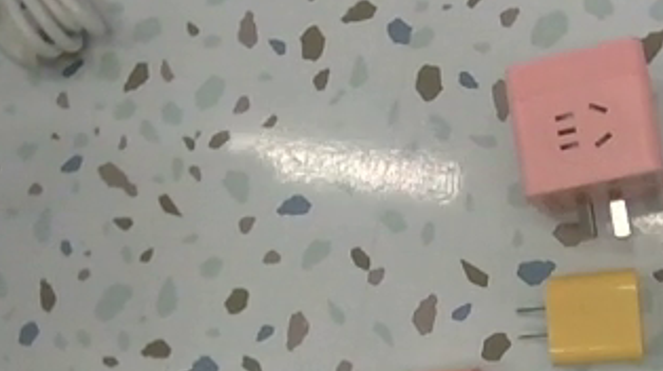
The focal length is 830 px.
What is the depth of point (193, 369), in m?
0.46
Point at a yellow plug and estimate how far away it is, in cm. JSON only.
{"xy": [594, 325], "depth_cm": 37.3}
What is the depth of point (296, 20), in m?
0.45
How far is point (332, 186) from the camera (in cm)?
44.1
